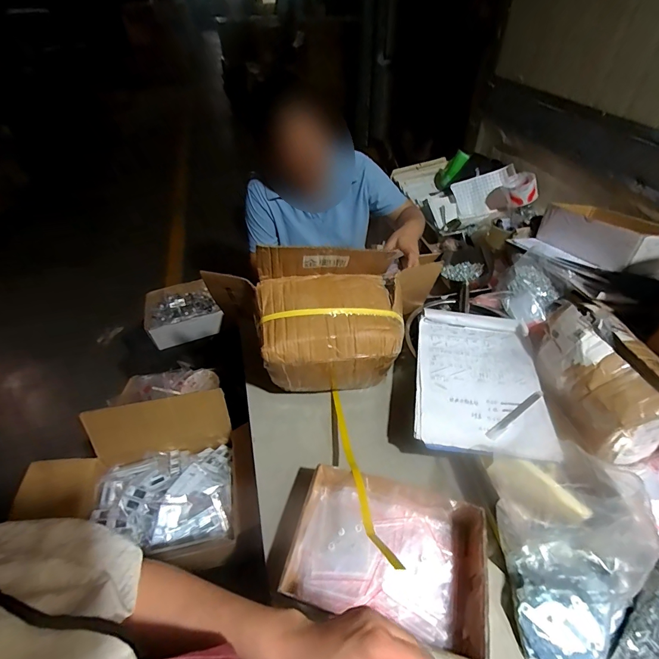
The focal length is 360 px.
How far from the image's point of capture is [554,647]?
43.6 centimetres

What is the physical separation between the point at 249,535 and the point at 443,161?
57.89 inches

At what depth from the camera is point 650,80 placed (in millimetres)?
801

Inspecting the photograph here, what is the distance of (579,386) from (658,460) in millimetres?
194

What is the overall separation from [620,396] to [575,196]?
2.223ft

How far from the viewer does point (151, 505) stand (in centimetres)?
71.5

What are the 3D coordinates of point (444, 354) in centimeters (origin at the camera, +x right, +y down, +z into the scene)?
(21.9, 4.8, 69.4)

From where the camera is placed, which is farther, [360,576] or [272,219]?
[272,219]

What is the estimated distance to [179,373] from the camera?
1.08 metres

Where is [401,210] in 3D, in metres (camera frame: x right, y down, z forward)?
(0.213, -0.354, 1.079)

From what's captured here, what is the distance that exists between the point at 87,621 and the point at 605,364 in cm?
68.3

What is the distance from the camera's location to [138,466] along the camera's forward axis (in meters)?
0.82

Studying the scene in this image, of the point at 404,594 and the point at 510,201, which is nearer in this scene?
the point at 404,594

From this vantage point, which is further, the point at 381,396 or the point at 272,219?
the point at 272,219

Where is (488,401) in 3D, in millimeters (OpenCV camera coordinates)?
(273, 123, 624)

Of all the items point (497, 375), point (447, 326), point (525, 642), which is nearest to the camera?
point (525, 642)

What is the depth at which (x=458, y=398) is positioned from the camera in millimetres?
626

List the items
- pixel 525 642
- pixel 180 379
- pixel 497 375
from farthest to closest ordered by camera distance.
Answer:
1. pixel 180 379
2. pixel 497 375
3. pixel 525 642

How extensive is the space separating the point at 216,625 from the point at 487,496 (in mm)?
423

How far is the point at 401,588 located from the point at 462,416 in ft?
0.86

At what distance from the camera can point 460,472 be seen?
23.67 inches

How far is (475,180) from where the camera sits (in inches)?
46.74

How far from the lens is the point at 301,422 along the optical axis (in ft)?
2.23
